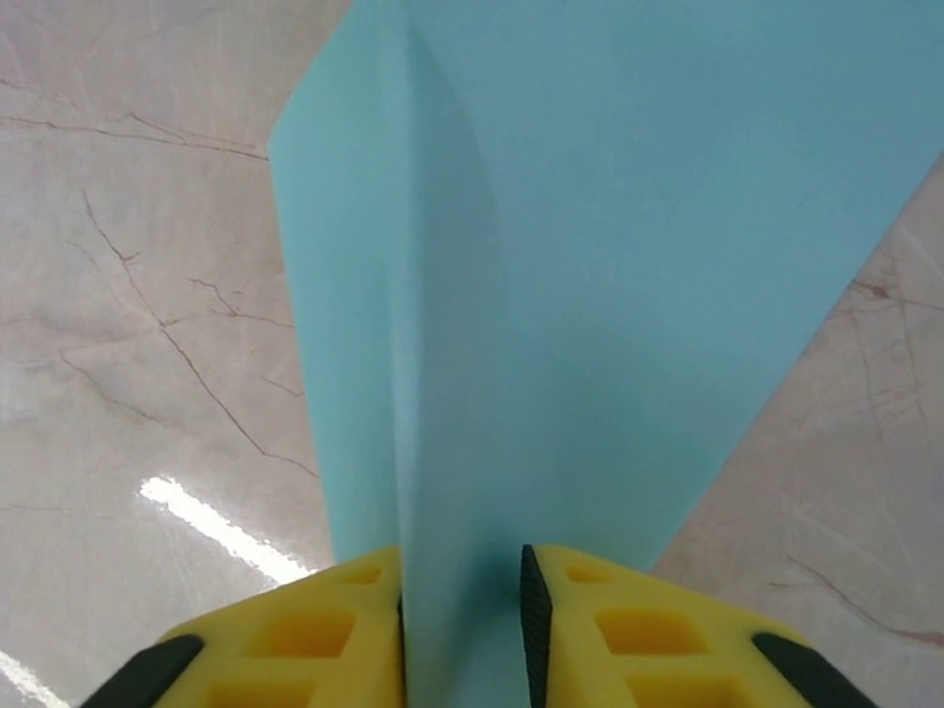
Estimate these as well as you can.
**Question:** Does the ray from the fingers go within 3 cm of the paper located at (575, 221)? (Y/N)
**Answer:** N

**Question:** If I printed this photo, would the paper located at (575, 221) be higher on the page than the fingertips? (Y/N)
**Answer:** Y

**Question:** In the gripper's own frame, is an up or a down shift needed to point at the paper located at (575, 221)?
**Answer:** up

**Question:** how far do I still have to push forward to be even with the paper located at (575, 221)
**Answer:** 1.1 in

